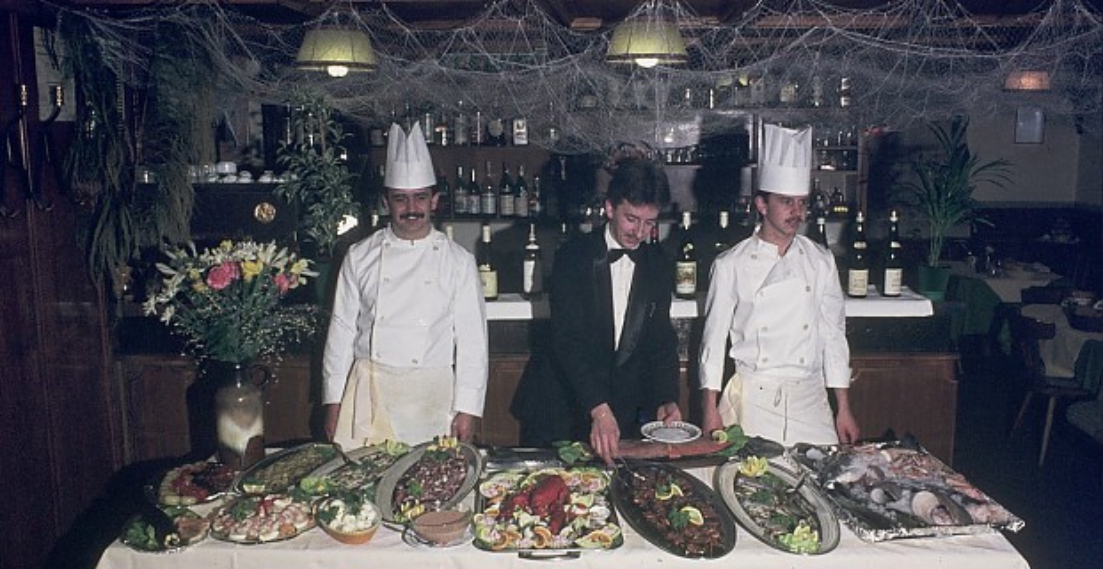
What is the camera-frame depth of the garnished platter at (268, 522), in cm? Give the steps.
Opposite edges: (209, 522), (313, 516)
Real size across the line of sight ≈ 26.1 cm
Size in the image = √((313 − 209)² + (522 − 516)²) = 104 px
Focal length ≈ 950 px
Distance = focal length × real size ÷ size in the image = 950 × 26.1 ÷ 104 = 238.4 cm
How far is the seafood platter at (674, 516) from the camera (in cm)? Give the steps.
Opposite edges: (612, 476), (735, 547)
Real size across the line of sight ≈ 35.6 cm
Size in the image = √((735 − 612)² + (547 − 476)²) = 142 px
Distance = focal length × real size ÷ size in the image = 950 × 35.6 ÷ 142 = 238.2 cm
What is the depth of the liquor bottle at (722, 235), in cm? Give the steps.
Opposite edges: (726, 209), (721, 252)
Real size across the line of sight ≈ 23.3 cm
Size in the image = √((726 − 721)² + (252 − 209)²) = 43 px
Distance = focal length × real size ÷ size in the image = 950 × 23.3 ÷ 43 = 514.8 cm
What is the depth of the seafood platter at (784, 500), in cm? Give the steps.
Opposite edges: (719, 465), (835, 548)
Real size across the line of sight ≈ 36.7 cm
Size in the image = √((835 − 719)² + (548 − 465)²) = 143 px
Distance = focal length × real size ÷ size in the image = 950 × 36.7 ÷ 143 = 243.8 cm
